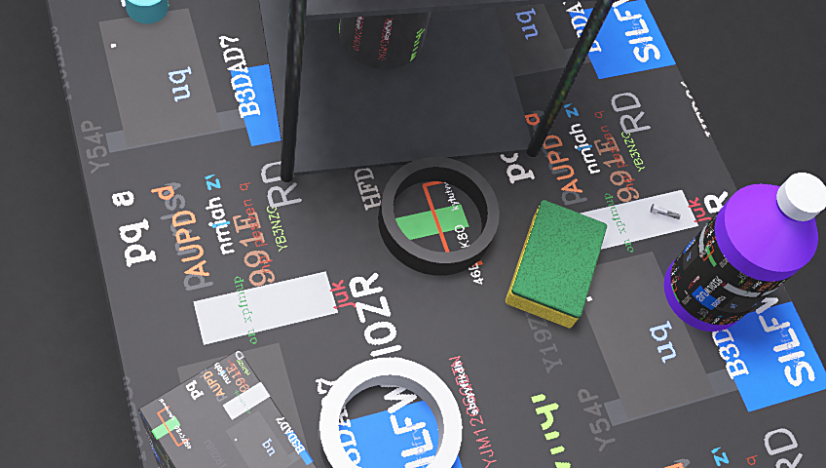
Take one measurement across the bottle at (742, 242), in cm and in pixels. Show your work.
Actual span ≈ 6.7 cm
Opposite edges: (715, 214), (782, 282)
Apparent span = √((782 - 715)² + (282 - 214)²) = 95 px
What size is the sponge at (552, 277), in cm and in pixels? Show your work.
Actual span ≈ 9.0 cm
Opposite edges: (540, 316), (575, 211)
Apparent span = √((575 - 540)² + (316 - 211)²) = 111 px
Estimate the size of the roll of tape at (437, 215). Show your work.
Actual span ≈ 9.3 cm
Opposite edges: (385, 189), (490, 242)
Apparent span = √((490 - 385)² + (242 - 189)²) = 118 px
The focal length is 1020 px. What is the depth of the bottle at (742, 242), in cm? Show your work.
Distance = focal length · actual span / apparent span = 1020 · 6.7 / 95 = 71.9 cm
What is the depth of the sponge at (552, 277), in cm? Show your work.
Distance = focal length · actual span / apparent span = 1020 · 9.0 / 111 = 82.7 cm
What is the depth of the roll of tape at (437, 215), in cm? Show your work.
Distance = focal length · actual span / apparent span = 1020 · 9.3 / 118 = 80.4 cm
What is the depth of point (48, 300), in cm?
141.8
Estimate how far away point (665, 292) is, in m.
0.827
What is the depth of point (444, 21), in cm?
91.1
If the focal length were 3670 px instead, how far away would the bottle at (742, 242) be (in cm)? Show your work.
Distance = focal length · actual span / apparent span = 3670 · 6.7 / 95 = 258.8 cm
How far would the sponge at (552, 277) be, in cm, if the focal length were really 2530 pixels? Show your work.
Distance = focal length · actual span / apparent span = 2530 · 9.0 / 111 = 205.1 cm
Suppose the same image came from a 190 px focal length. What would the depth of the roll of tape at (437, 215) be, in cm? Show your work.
Distance = focal length · actual span / apparent span = 190 · 9.3 / 118 = 15.0 cm
